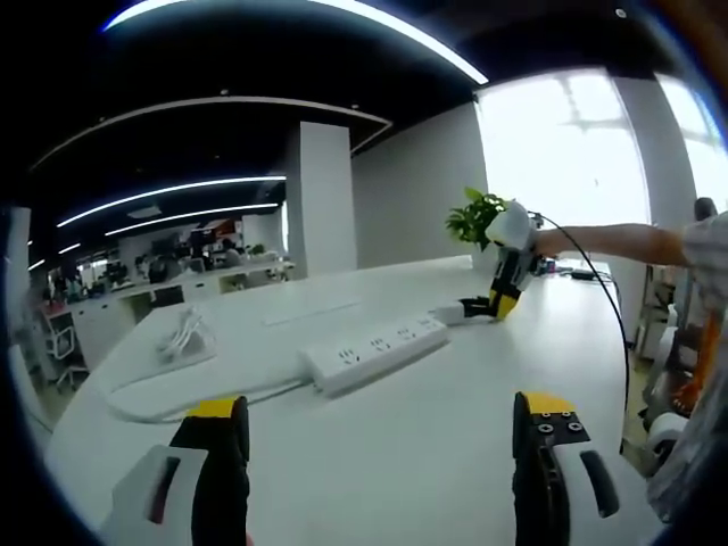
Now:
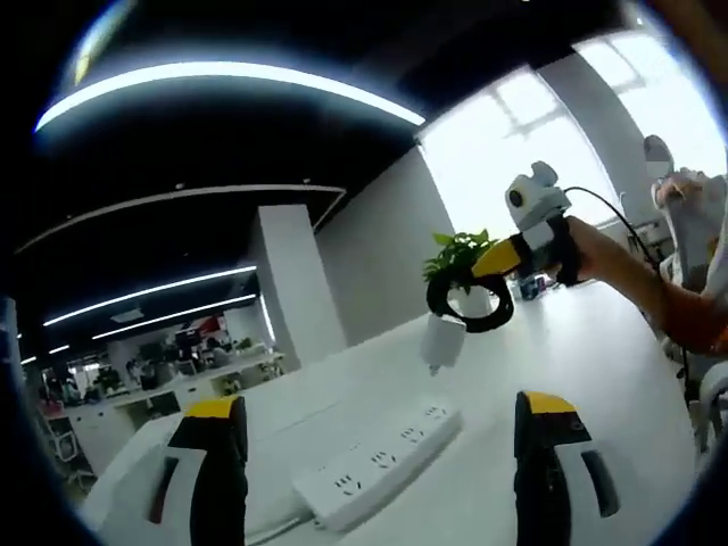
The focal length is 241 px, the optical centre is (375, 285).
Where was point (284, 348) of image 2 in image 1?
[296, 259]
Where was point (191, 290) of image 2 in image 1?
[214, 191]
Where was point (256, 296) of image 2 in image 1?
[279, 205]
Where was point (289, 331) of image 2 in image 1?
[305, 244]
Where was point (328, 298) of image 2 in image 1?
[349, 221]
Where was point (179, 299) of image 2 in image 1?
[200, 199]
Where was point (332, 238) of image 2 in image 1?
[368, 165]
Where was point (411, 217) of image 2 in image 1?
[449, 166]
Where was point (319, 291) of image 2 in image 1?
[342, 212]
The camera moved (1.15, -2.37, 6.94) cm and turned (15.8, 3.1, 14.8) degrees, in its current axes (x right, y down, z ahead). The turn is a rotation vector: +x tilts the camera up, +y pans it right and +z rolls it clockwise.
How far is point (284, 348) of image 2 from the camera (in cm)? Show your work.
In image 1: (296, 259)
Lens distortion: small
With the camera's turn undone = (296, 259) rotated by (-15.8, -3.1, -14.8) degrees = (284, 349)
Shift in y = 349 - 348 = 1 px, too small to triangulate
Depth by eye ~ 293.1 cm
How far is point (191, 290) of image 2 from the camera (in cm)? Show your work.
In image 1: (214, 191)
Lens distortion: too large to triangulate
Depth by eye ~ 406.1 cm
